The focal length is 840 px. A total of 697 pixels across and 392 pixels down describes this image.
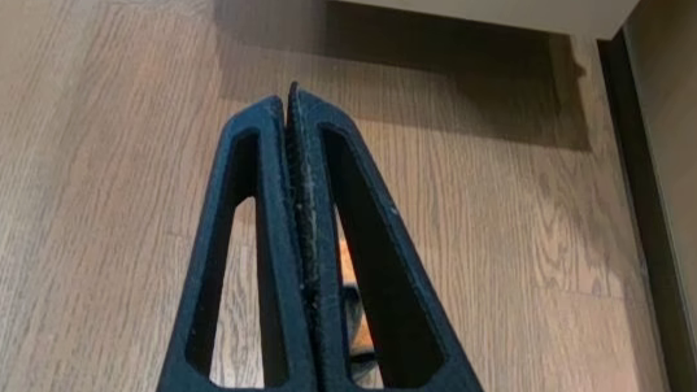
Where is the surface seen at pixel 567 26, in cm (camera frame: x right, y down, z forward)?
(23.5, -18.8, 95.2)

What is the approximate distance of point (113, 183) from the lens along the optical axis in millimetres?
846

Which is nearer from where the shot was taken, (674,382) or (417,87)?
(674,382)

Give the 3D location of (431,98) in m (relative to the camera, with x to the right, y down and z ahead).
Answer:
(0.094, -0.119, 1.018)

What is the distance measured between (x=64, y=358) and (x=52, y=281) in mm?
80

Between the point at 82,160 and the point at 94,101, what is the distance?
3.14 inches

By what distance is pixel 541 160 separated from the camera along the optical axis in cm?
100.6

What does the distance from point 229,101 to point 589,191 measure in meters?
0.423

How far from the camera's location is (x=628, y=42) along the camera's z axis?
3.419ft

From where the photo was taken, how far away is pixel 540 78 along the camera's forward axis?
1080mm

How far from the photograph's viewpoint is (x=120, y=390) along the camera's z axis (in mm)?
736

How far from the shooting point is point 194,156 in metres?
0.890

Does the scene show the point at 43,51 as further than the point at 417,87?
No

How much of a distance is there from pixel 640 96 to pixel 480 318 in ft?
1.099

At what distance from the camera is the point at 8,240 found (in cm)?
78.4

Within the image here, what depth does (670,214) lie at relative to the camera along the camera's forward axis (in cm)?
91.9

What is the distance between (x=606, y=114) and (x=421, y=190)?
0.285 metres

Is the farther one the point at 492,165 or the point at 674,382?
the point at 492,165

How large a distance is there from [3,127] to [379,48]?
463mm

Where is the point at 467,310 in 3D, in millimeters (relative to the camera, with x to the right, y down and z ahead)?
(115, 114, 873)

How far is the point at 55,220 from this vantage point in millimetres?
808
